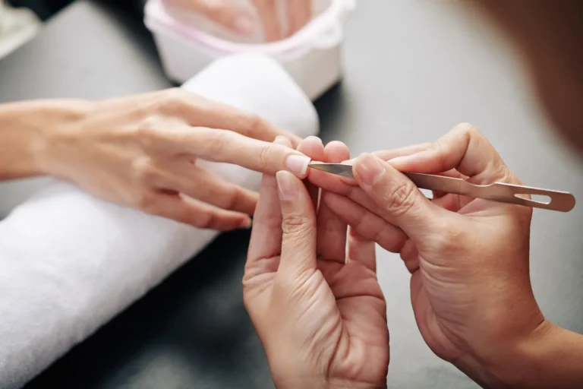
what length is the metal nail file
Around 14.0 cm.
